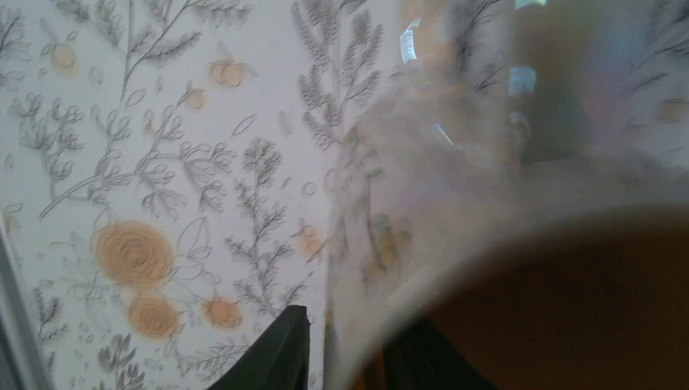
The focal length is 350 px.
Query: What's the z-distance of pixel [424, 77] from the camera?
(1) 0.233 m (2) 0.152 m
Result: 2
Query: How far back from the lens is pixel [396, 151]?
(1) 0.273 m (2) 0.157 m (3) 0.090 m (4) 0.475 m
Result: 2
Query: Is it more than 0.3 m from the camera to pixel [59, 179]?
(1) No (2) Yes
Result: 1
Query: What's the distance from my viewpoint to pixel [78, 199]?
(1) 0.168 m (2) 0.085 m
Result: 1
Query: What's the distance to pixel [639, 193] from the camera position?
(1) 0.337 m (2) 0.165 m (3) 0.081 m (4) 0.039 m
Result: 2
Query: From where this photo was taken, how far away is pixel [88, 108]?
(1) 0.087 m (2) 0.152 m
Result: 2
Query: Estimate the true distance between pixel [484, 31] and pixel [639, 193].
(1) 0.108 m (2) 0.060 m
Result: 1
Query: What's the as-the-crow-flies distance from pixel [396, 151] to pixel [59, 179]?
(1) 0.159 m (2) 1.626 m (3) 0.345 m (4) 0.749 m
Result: 1
